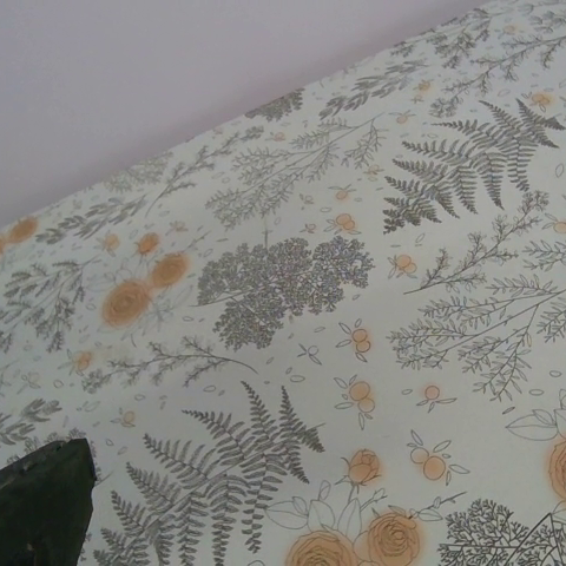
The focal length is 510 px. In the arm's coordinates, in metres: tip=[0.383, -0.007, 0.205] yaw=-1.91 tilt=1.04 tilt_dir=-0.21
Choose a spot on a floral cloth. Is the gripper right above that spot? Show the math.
Floral cloth: pixel (422, 280)
Where the gripper would land: (421, 561)
Error right in the image ≈ 0.020 m
Error up in the image ≈ 0.163 m
Image right, in the arm's axes = (cos(yaw), sin(yaw)) = (cos(-1.91), sin(-1.91)) = (-0.333, -0.943)
Image up, in the arm's axes = (-sin(yaw), cos(yaw)) = (0.943, -0.333)
Move = error right * image right + error up * image up = 0.020 * (-0.333, -0.943) + 0.163 * (0.943, -0.333) = (0.147, -0.073) m
Target = tip + move = (0.383, -0.007) + (0.147, -0.073) = (0.530, -0.080) m
Distance to move = sqrt(0.147^2 + (-0.073)^2) = 0.164 m
Lined up (within 0.02 m)? 0.164 >= 0.02, so no
